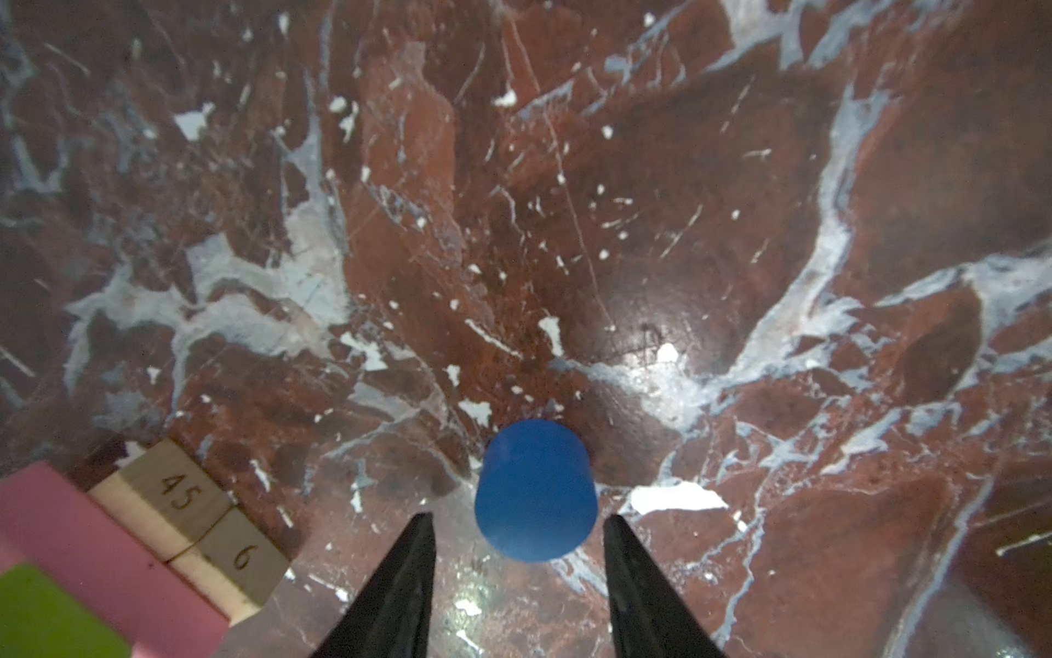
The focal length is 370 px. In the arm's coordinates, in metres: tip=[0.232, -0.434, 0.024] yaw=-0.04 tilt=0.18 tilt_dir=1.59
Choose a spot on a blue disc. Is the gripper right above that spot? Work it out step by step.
Blue disc: at (535, 499)
Spot straight below the gripper: (521, 542)
Offset right in the image ≈ 0.003 m
Offset up in the image ≈ 0.014 m
Image right, in the arm's axes = (cos(yaw), sin(yaw)) = (cos(-0.04), sin(-0.04)) = (0.999, -0.040)
Image up, in the arm's axes = (-sin(yaw), cos(yaw)) = (0.040, 0.999)
Move = offset right · image right + offset up · image up = 0.003 · (0.999, -0.040) + 0.014 · (0.040, 0.999) = (0.004, 0.014) m
Target = tip + move = (0.232, -0.434) + (0.004, 0.014) = (0.236, -0.420) m
Length of the move = √(0.004² + 0.014²) = 0.015 m
Lined up (within 0.02 m)? 0.015 < 0.02, so yes
